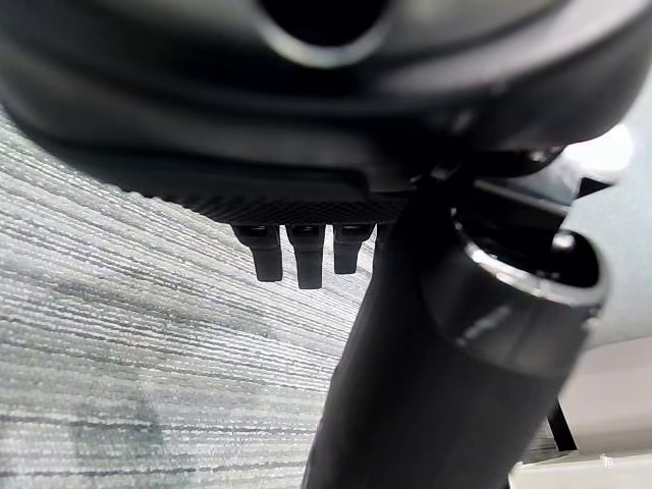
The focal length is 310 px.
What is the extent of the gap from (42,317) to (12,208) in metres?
0.083

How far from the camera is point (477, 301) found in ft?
0.184

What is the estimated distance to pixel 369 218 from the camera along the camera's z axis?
3.42 inches

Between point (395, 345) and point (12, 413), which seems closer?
point (395, 345)

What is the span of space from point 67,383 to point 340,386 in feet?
0.720

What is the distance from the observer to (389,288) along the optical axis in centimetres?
7.0

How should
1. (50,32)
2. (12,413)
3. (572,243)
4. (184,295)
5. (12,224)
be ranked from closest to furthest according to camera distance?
(50,32), (572,243), (12,413), (12,224), (184,295)

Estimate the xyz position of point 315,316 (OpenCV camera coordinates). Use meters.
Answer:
(-0.033, 0.078, 0.417)

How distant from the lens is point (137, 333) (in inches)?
9.71

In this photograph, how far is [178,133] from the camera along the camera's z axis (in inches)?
2.00

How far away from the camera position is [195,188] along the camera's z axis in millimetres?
62

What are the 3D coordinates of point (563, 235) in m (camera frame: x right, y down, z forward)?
(0.046, -0.005, 0.063)

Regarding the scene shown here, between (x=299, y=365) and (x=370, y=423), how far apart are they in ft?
1.011

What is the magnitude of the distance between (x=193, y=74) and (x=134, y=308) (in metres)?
0.266

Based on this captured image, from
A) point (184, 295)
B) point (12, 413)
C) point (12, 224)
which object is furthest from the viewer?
point (184, 295)

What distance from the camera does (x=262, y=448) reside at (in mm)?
290

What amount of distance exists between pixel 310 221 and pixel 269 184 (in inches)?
1.25

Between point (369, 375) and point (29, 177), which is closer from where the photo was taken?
point (369, 375)

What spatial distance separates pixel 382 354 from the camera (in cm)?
7.0

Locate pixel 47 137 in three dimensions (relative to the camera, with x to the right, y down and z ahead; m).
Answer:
(-0.048, -0.020, 0.050)

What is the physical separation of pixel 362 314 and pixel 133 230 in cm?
28.1

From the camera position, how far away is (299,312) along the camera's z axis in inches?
15.54

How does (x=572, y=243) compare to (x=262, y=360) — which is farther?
(x=262, y=360)
